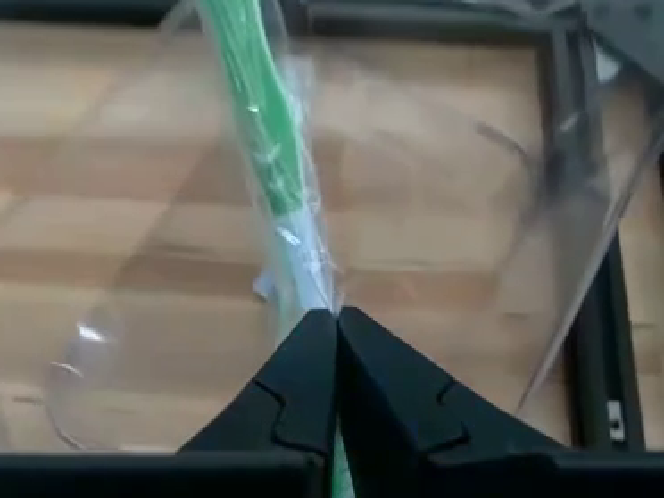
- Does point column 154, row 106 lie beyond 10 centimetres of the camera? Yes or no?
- Yes.
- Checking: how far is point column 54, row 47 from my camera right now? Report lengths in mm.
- 290 millimetres or so.
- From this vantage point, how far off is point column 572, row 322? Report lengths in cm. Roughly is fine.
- It's roughly 26 centimetres from the lens.
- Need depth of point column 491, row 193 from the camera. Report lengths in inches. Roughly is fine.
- 11 inches, roughly.
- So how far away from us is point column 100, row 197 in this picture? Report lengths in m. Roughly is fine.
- Looks like 0.27 metres.
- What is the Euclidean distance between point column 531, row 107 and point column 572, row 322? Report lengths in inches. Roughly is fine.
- Looks like 4 inches.
